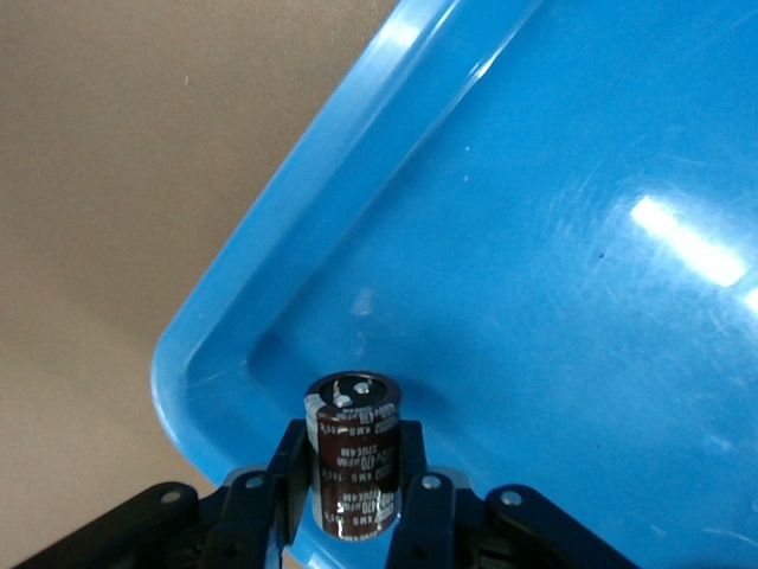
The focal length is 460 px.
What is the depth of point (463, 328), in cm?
16.2
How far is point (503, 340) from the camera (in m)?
0.16
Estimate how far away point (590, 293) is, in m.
0.15
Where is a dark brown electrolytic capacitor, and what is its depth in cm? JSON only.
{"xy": [353, 456], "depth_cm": 13.8}
